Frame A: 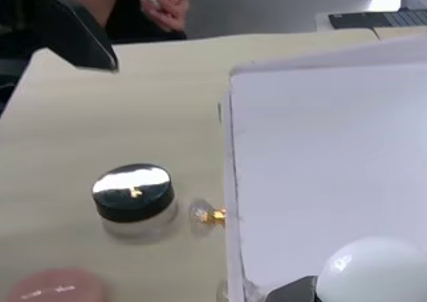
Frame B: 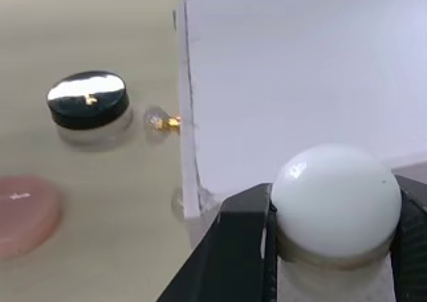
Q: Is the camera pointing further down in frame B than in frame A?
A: yes
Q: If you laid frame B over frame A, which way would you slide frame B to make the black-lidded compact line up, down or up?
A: down
